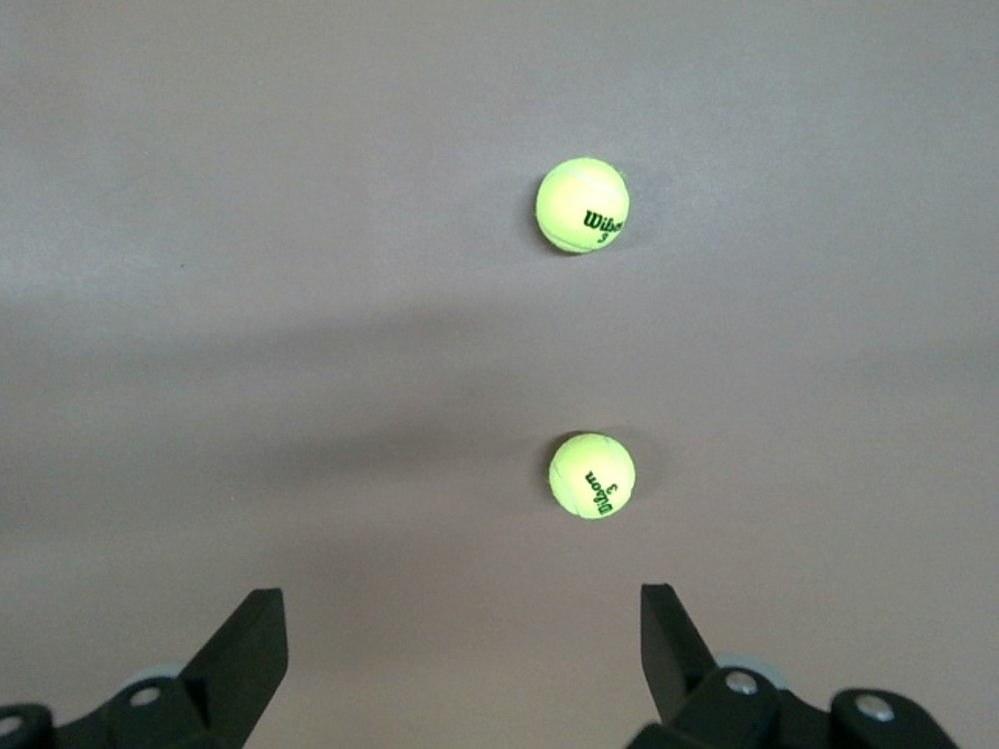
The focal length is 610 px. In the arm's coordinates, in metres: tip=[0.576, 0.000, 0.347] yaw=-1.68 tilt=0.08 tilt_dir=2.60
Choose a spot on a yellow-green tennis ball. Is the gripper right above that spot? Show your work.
Yellow-green tennis ball: pixel (581, 209)
Where the gripper would land: (500, 369)
Gap right in the picture ≈ 0.059 m
Gap up in the picture ≈ 0.123 m
Picture right, in the arm's axes = (cos(yaw), sin(yaw)) = (cos(-1.68), sin(-1.68)) = (-0.109, -0.994)
Picture up, in the arm's axes = (-sin(yaw), cos(yaw)) = (0.994, -0.109)
Move = gap right · picture right + gap up · picture up = 0.059 · (-0.109, -0.994) + 0.123 · (0.994, -0.109) = (0.116, -0.072) m
New position = tip + move = (0.576, 0.000) + (0.116, -0.072) = (0.692, -0.072) m
Length of the move = √(0.116² + (-0.072)²) = 0.137 m
Lined up (within 0.02 m)? 0.137 ≥ 0.02, so no
